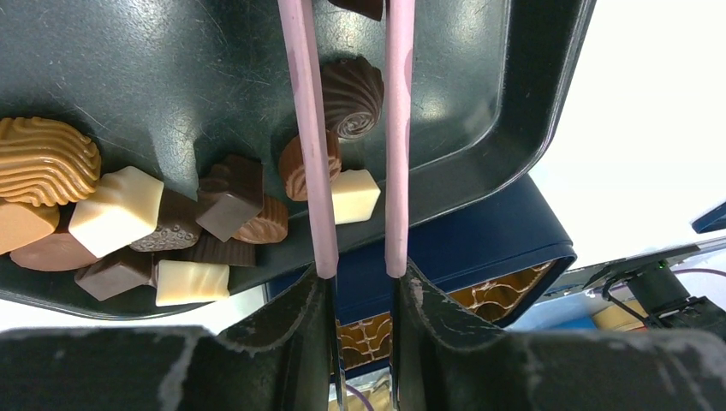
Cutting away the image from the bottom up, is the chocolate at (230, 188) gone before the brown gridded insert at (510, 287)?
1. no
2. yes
1
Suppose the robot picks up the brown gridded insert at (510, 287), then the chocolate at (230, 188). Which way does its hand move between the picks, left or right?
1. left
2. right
1
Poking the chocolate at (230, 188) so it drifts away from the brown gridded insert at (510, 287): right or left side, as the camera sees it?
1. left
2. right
2
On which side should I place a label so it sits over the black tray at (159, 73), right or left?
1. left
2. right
1
